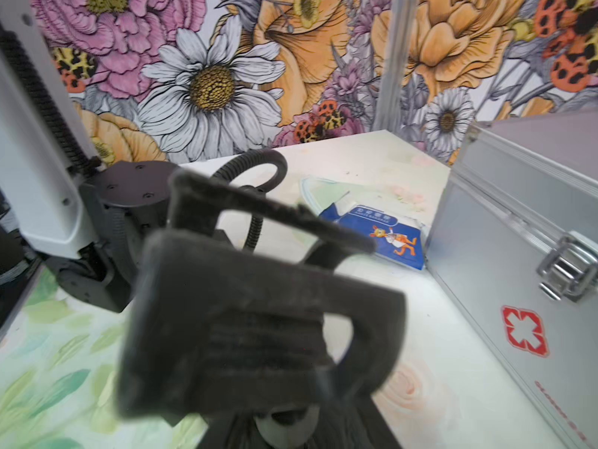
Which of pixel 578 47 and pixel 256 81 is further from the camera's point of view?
pixel 256 81

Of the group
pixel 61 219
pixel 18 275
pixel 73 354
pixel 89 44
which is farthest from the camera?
pixel 89 44

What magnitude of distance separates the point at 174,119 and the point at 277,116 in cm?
23.6

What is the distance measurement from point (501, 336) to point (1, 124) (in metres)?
0.401

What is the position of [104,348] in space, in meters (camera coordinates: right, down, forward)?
(-0.201, 0.120, 0.254)

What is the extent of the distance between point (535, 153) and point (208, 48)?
56.5 cm

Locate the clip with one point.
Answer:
[256, 311]

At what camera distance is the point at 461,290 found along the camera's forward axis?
260 mm

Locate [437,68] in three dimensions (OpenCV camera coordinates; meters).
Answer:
(0.290, -0.302, 0.538)

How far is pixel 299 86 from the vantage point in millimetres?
613

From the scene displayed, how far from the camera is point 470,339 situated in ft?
0.807

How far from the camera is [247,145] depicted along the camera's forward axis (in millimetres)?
649

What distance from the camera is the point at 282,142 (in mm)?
672

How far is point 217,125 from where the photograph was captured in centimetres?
60.2

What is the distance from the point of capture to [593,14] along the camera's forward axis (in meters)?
0.316

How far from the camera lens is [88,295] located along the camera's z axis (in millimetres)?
225

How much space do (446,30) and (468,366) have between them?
0.563 m
